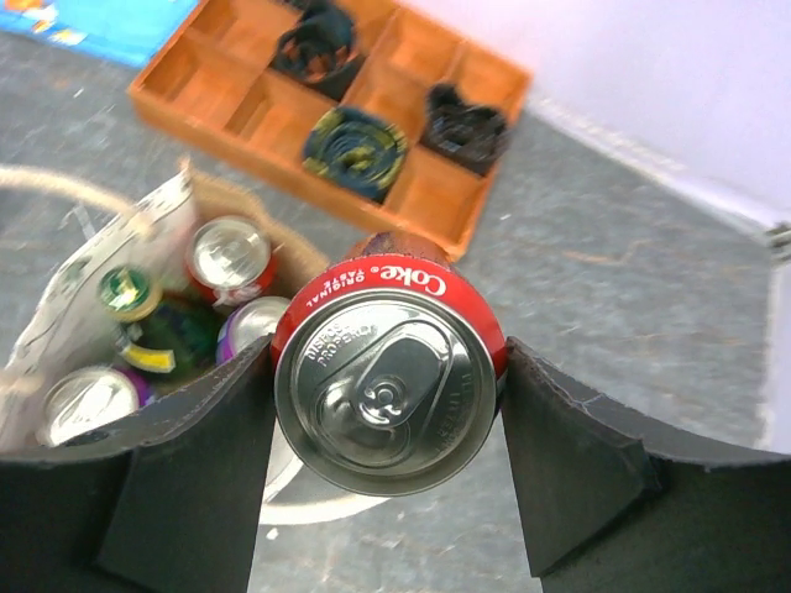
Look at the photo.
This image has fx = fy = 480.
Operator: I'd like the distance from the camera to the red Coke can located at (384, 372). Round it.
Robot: 0.12 meters
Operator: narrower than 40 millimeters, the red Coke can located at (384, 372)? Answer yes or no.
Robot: no
